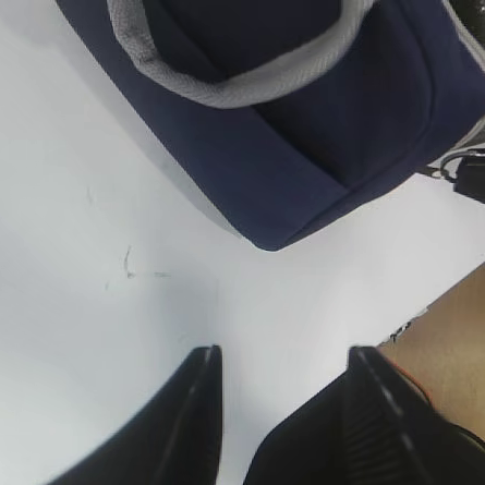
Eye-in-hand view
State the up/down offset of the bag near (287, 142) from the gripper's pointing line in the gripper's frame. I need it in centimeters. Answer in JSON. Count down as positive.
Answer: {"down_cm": -3.1}
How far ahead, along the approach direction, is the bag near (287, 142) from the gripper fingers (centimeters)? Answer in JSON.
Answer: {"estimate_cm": 14.7}
